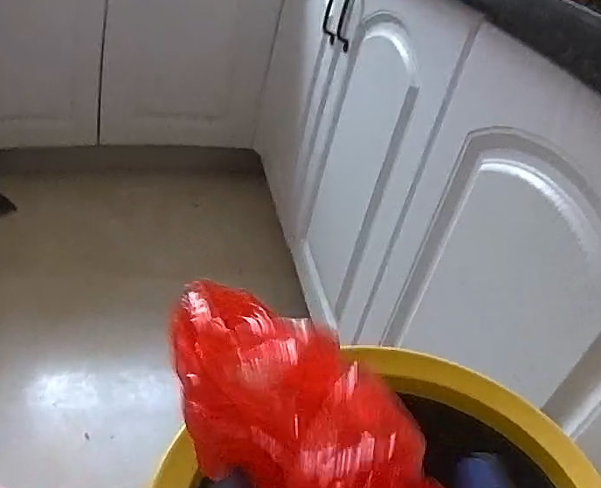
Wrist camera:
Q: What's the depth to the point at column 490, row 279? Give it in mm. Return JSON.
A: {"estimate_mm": 452}
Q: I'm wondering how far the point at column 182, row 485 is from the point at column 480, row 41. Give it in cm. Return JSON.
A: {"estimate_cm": 46}
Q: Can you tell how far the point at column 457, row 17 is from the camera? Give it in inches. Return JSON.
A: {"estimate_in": 20}
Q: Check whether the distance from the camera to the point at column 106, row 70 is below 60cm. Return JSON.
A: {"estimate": false}
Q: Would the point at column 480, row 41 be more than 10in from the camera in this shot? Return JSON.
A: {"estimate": true}
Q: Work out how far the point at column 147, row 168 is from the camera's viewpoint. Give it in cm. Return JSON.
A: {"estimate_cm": 141}
